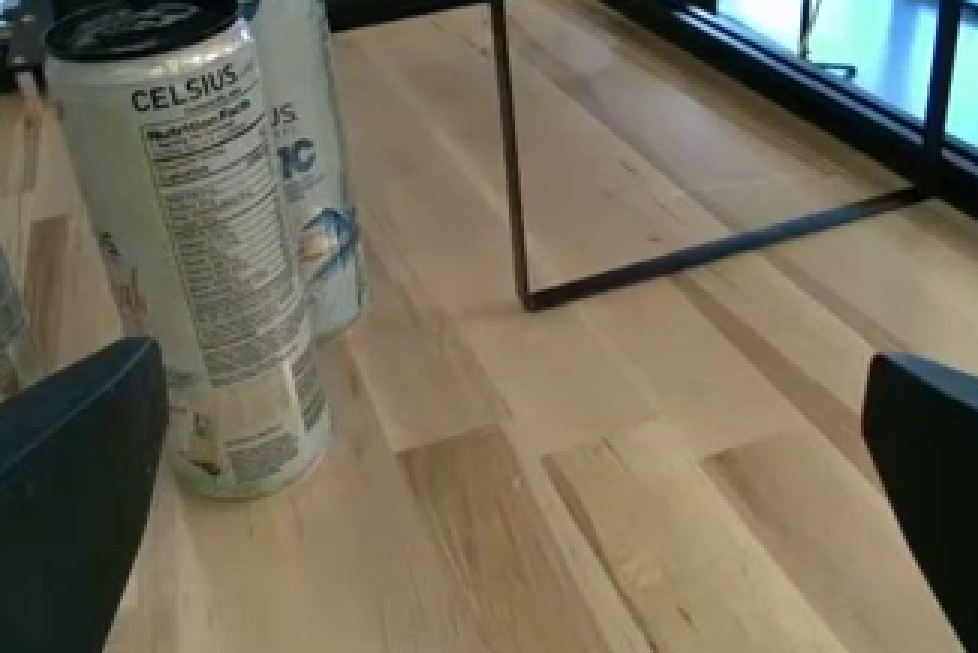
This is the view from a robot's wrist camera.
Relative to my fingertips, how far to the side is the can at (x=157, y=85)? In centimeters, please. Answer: 8.4 left
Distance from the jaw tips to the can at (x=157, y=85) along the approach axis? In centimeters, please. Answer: 14.8
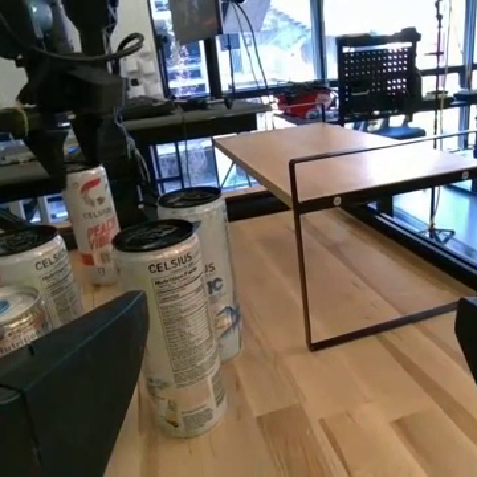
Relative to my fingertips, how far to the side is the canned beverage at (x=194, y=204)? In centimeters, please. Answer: 7.3 left
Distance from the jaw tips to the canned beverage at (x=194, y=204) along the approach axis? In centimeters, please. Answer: 23.5
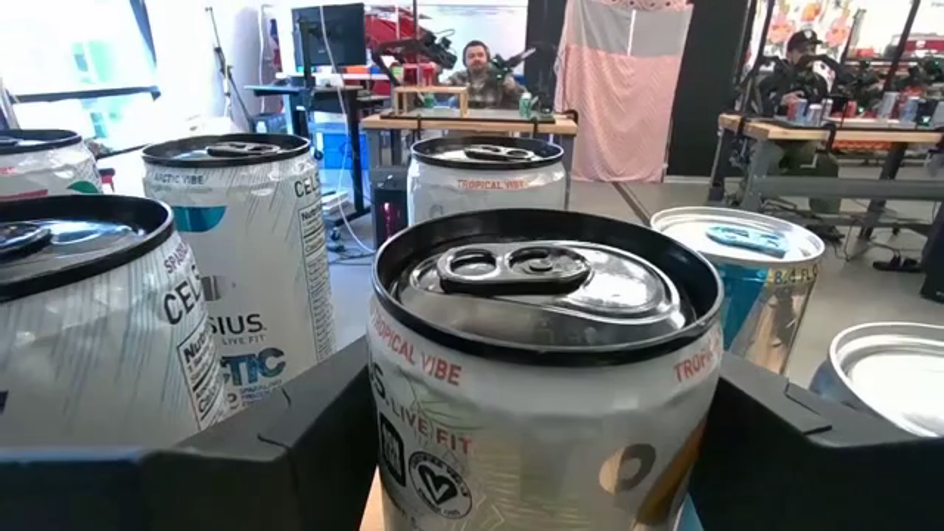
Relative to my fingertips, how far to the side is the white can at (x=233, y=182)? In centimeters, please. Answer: 8.6 left
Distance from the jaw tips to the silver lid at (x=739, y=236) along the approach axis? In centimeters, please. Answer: 5.1
